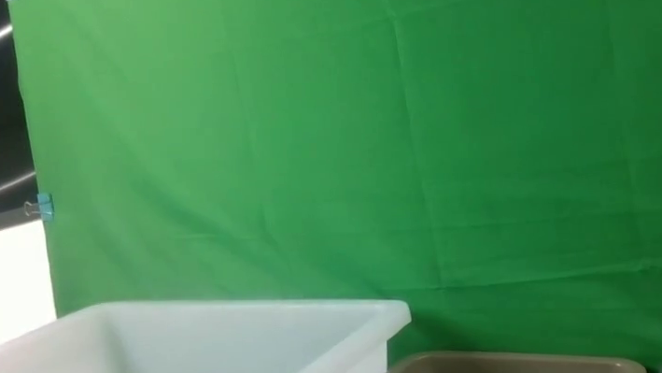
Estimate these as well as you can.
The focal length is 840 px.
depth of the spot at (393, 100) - 0.792 m.
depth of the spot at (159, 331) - 0.941 m.
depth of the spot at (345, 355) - 0.712 m.
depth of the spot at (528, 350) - 0.764 m.
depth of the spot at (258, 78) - 0.869 m.
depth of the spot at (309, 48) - 0.830 m.
